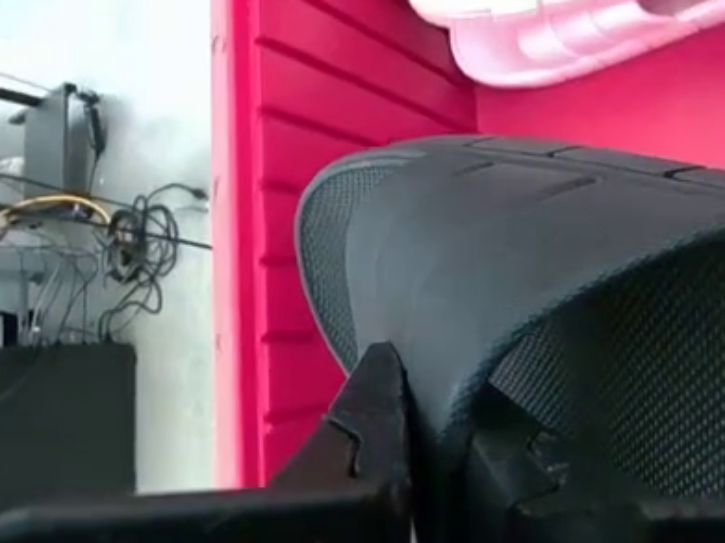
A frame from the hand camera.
(1) what depth is point [442, 239] at
Solution: ~0.10 m.
(2) Determine whether point [190, 227] or point [531, 58] is closer to the camera.
Solution: Point [531, 58].
(3) How much extra distance from the camera does point [75, 82] have compared with point [190, 52]?
Solution: ~0.56 m.
(4) Could you tell me how far apart point [190, 52] and point [190, 227] really are?
Solution: ~0.64 m.
(5) Would you say point [544, 403] or point [119, 227] is farther from the camera?
Solution: Point [119, 227].
(6) Distance of point [544, 403] relative to point [75, 82]?
Solution: ~3.07 m.
